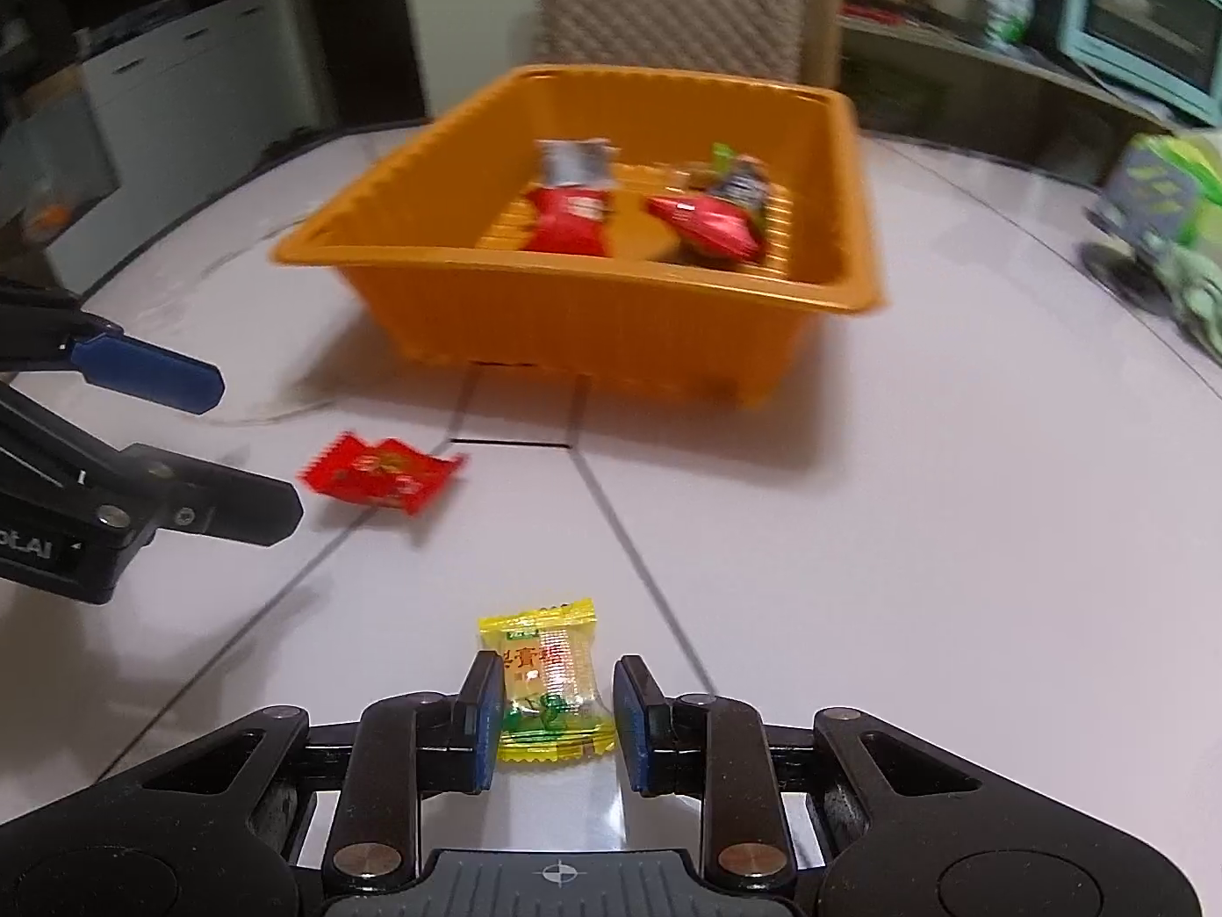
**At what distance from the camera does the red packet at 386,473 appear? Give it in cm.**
20.2

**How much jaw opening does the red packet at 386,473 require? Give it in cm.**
2.3

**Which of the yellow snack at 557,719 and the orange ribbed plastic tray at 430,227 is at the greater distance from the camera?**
orange ribbed plastic tray

